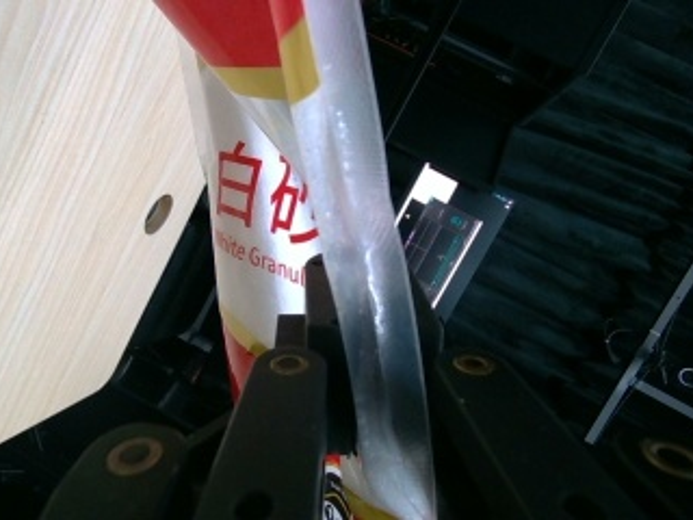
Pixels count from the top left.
From the viewpoint of this photo, the point at x=76, y=423 is 4.0 feet away.
The camera sees the point at x=271, y=393 at a depth of 0.2 feet.
From the camera, the point at x=561, y=228 is more distant than the point at x=336, y=209 by 6.3 feet.
The point at x=198, y=332 has a depth from the camera of 5.8 feet.
